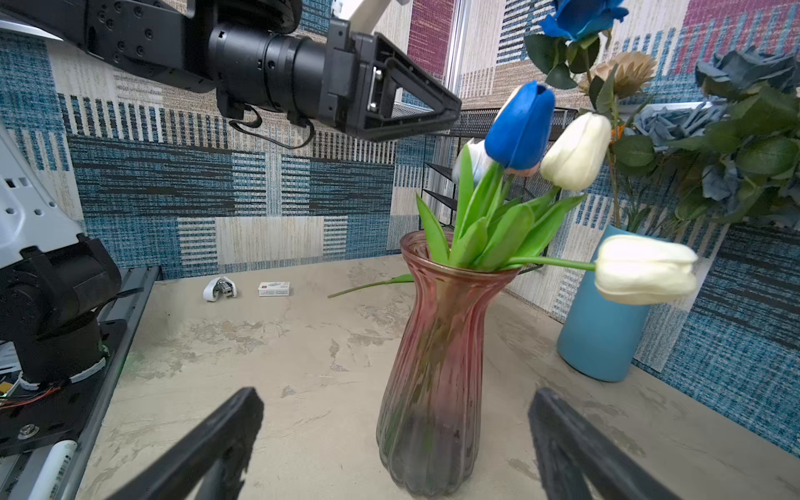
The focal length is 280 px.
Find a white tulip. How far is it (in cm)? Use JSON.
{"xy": [643, 271], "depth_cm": 14.6}
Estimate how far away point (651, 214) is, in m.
0.43
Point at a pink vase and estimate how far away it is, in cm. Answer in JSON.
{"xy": [429, 421], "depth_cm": 24.4}
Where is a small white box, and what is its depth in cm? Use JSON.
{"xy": [271, 288], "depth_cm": 56.4}
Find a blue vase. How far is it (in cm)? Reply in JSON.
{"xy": [601, 332], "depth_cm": 41.5}
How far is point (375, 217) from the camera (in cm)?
86.4
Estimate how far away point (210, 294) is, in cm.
51.2
